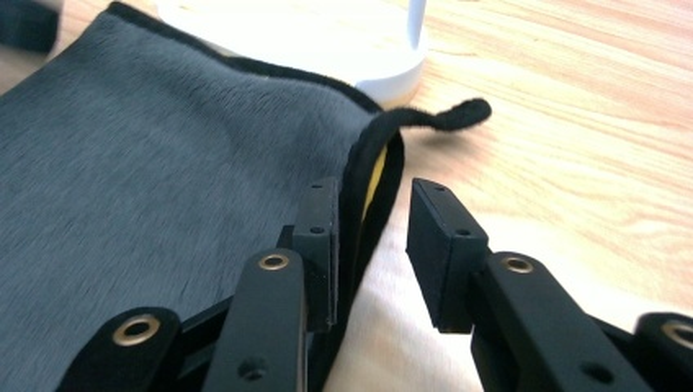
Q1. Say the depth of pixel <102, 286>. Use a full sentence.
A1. Pixel <102, 286> lies at roughly 5.0 in from the camera.

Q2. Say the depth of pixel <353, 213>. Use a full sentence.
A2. Pixel <353, 213> lies at roughly 4.2 in from the camera.

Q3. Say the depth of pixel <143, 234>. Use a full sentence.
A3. Pixel <143, 234> lies at roughly 5.4 in from the camera.

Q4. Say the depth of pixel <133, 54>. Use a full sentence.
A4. Pixel <133, 54> lies at roughly 7.0 in from the camera.

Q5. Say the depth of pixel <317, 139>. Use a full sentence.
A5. Pixel <317, 139> lies at roughly 5.9 in from the camera.

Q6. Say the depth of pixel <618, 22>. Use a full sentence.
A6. Pixel <618, 22> lies at roughly 9.2 in from the camera.

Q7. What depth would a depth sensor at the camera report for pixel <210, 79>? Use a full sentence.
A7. Pixel <210, 79> lies at roughly 6.7 in from the camera.

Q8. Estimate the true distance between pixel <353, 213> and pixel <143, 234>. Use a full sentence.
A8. The distance of pixel <353, 213> from pixel <143, 234> is about 3.4 in.

